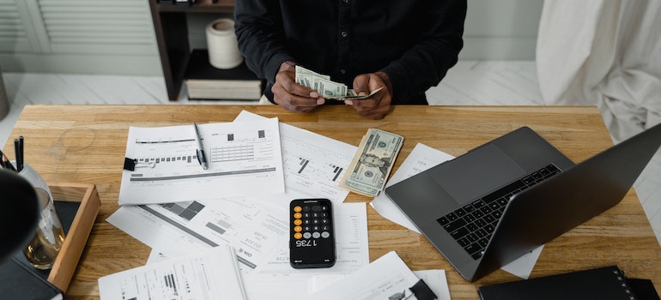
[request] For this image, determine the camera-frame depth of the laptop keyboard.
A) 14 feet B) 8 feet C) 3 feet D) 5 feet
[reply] D)
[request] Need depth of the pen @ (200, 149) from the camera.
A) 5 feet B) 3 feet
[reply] A)
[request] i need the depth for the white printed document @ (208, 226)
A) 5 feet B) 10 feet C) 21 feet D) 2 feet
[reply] A)
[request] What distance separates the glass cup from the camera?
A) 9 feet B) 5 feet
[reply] B)
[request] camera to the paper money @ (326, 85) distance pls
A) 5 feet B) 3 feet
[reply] A)
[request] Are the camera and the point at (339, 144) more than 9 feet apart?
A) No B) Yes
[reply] A)
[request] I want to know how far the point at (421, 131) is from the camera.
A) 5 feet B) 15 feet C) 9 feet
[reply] A)
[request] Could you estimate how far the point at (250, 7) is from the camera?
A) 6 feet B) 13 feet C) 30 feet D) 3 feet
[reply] A)
